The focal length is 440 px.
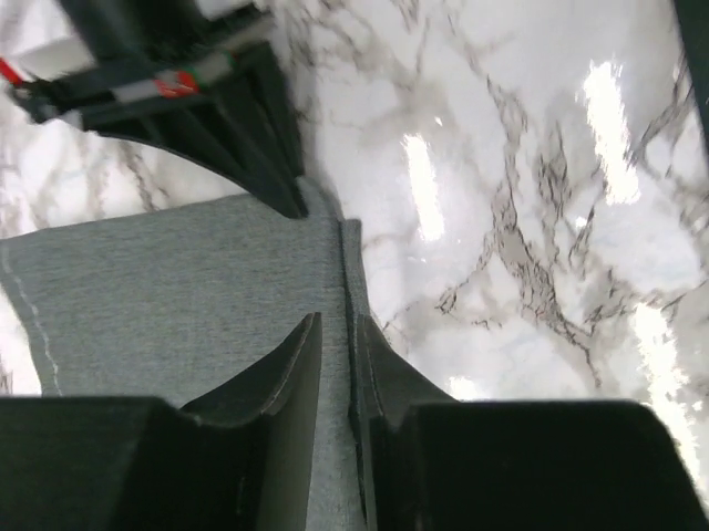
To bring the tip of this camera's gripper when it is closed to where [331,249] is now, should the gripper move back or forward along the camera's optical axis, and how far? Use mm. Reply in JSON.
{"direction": "forward", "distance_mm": 90}

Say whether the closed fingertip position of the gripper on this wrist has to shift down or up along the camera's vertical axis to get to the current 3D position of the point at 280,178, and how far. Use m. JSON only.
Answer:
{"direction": "up", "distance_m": 0.066}

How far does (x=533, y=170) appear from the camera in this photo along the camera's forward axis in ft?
0.694

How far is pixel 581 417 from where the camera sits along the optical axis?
0.032 metres

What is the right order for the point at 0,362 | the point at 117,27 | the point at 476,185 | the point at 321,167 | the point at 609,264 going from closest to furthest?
the point at 117,27, the point at 609,264, the point at 476,185, the point at 321,167, the point at 0,362

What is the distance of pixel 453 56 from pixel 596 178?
0.095 meters

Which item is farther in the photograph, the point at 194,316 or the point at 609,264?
the point at 194,316

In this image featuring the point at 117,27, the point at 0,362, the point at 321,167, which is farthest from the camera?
the point at 0,362

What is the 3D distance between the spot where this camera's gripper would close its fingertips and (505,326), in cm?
10.5

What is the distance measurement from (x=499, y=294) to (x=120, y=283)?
0.237m

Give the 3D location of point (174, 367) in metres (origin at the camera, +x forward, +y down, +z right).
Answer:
(0.274, 0.062, -0.116)

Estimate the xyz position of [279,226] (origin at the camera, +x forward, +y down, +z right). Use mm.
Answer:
(248, -25, -44)

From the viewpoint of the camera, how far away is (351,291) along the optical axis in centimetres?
24.0

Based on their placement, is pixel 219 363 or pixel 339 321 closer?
pixel 339 321

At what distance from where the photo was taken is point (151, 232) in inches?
10.83

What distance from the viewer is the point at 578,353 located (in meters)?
0.205

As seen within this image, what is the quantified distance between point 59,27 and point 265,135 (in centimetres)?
24.1

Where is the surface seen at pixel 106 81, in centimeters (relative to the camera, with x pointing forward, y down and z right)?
(18.7, -8.3, -10.9)

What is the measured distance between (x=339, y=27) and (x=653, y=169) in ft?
0.588

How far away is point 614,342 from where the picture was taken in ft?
0.657

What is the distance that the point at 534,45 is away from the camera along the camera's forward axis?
0.693ft

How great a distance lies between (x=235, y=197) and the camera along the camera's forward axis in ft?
0.844

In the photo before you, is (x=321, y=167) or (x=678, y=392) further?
(x=321, y=167)

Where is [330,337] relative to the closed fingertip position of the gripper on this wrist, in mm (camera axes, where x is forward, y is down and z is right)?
(91, 18, -8)

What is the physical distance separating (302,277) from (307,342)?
13.3 cm

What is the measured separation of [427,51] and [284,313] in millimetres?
163

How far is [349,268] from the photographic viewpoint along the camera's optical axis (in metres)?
0.240
